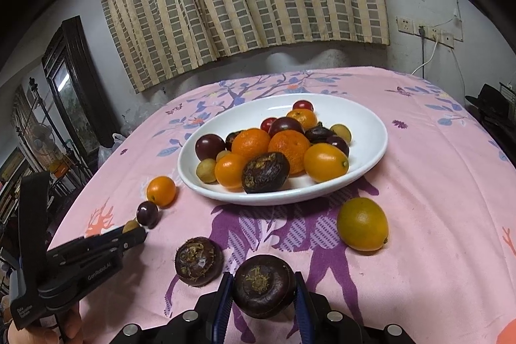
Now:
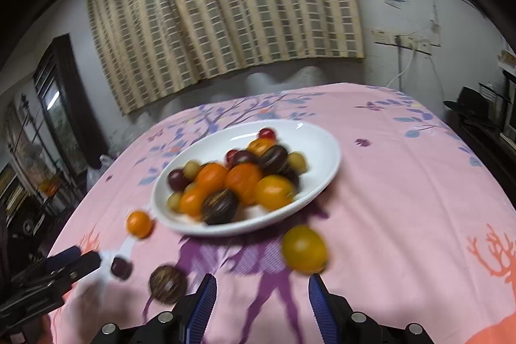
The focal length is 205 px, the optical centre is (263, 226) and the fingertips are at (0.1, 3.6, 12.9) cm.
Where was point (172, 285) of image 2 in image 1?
[206, 263]
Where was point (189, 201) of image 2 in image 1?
[227, 165]
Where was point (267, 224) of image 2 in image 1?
[318, 195]
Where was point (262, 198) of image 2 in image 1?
[313, 166]
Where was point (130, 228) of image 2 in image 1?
[151, 197]
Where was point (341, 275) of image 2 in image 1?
[398, 254]
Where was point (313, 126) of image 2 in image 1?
[352, 101]
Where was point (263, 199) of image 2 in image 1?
[314, 167]
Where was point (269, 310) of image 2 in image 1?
[325, 291]
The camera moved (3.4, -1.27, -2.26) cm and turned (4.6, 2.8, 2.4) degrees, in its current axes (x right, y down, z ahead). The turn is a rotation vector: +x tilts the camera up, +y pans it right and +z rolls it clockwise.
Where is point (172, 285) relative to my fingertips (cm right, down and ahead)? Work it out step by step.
Same point in image 1: (206, 263)
Lens distortion: too large to triangulate
Estimated depth ≈ 17.0 cm
Right of the camera ≈ -8.3 cm
Down from the camera ≈ 5.5 cm
Offset = (right, down, depth) − fingertips = (-8.3, 5.5, 17.0) − (0.1, 3.6, 12.9) = (-8.4, 1.9, 4.1) cm
Would closing now pinch that exact spot? no
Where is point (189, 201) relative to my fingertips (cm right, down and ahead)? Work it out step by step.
Same point in image 1: (227, 165)
Lens distortion: too large to triangulate
Estimated depth ≈ 20.9 cm
Right of the camera ≈ -7.9 cm
Down from the camera ≈ -2.7 cm
Offset = (right, down, depth) − fingertips = (-7.9, -2.7, 20.9) − (0.1, 3.6, 12.9) = (-8.0, -6.3, 8.0) cm
Would closing now pinch that exact spot? no
